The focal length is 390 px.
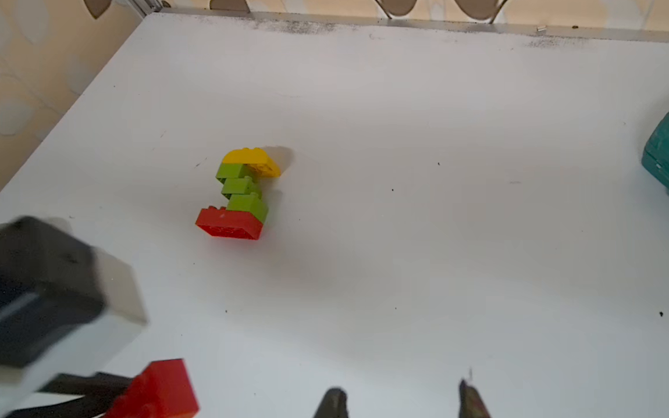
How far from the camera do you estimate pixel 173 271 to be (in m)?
0.494

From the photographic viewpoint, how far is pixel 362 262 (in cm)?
41.2

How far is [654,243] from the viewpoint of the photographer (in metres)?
0.314

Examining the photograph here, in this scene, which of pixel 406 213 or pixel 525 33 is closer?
pixel 406 213

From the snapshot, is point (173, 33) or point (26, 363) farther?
point (173, 33)

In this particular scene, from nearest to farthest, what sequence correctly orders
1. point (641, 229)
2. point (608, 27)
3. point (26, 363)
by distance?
point (26, 363), point (641, 229), point (608, 27)

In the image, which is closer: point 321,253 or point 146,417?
point 146,417

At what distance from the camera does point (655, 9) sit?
416mm

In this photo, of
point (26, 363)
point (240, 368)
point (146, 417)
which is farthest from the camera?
point (240, 368)

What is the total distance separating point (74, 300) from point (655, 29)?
616 millimetres

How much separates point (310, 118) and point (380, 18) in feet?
0.646

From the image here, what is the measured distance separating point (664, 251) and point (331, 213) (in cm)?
33.1

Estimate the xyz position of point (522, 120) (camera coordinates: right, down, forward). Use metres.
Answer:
(0.218, -0.095, 0.419)

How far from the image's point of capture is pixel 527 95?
0.432 m

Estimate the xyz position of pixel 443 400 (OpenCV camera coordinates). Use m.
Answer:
(0.096, 0.152, 0.328)

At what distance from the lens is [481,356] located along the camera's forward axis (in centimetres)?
33.1

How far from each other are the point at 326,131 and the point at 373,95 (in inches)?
3.10

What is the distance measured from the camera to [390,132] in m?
0.478

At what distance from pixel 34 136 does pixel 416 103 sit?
65.4 centimetres

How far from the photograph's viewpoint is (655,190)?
0.331 meters

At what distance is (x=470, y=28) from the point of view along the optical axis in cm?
52.0

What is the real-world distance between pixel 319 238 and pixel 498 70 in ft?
0.973

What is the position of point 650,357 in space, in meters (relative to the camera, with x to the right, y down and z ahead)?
(0.256, 0.113, 0.282)
